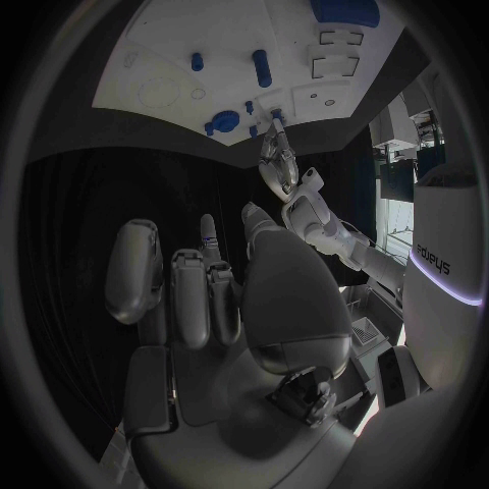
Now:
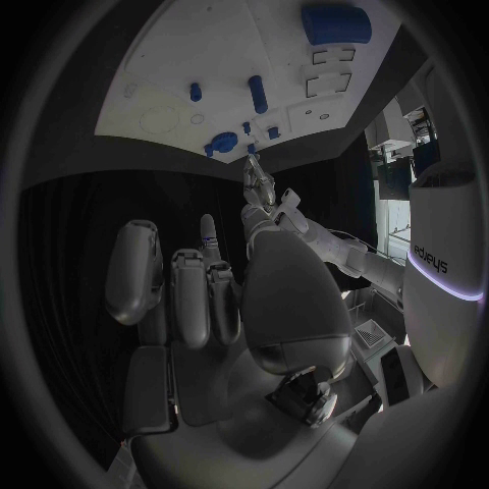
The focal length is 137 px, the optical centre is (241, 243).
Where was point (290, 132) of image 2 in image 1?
[294, 117]
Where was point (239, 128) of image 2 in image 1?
[242, 107]
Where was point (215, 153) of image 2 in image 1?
[215, 133]
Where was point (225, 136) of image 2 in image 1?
[226, 114]
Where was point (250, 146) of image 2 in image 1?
[252, 128]
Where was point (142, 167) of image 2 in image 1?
[139, 145]
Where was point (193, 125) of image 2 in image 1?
[193, 101]
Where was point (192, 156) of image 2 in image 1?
[191, 135]
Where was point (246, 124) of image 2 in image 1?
[248, 103]
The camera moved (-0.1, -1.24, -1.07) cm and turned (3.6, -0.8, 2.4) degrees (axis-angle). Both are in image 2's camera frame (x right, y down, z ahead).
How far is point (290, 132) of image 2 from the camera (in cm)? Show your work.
Same point in image 1: (294, 117)
Lens distortion: too large to triangulate
Estimated depth ≈ 30.0 cm
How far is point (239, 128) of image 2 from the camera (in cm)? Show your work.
Same point in image 1: (242, 107)
Lens distortion: too large to triangulate
Estimated depth ≈ 25.4 cm
